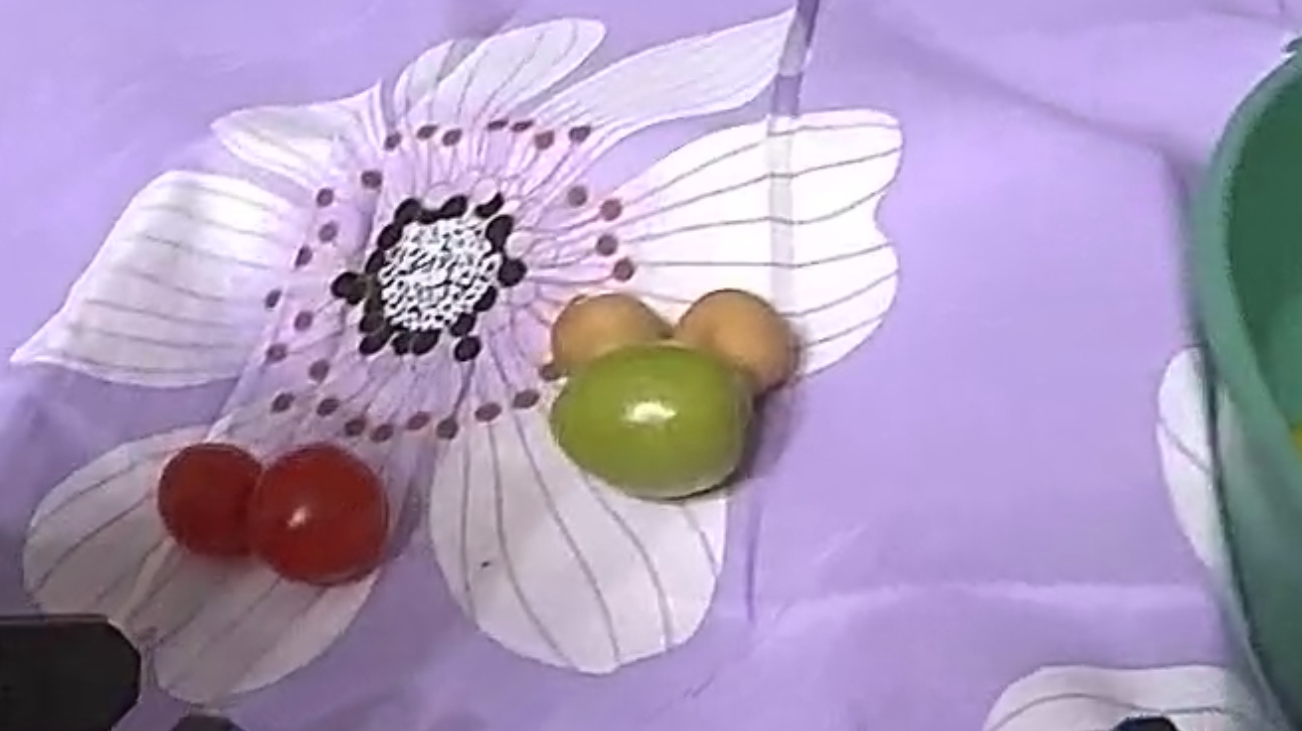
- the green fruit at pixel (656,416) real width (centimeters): 4.3
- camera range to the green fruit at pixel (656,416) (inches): 10.0
